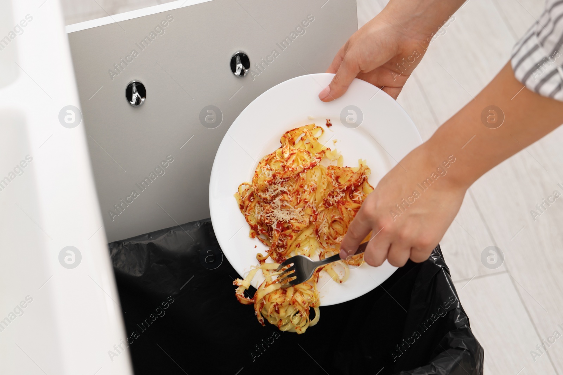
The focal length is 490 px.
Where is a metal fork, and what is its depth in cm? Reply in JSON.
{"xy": [305, 267], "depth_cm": 49.9}
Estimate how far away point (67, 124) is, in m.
0.382
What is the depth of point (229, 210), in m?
0.517
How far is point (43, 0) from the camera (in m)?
0.417
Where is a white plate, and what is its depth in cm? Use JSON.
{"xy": [265, 137], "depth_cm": 53.1}
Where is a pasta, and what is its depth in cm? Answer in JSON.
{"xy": [299, 223], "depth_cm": 51.9}
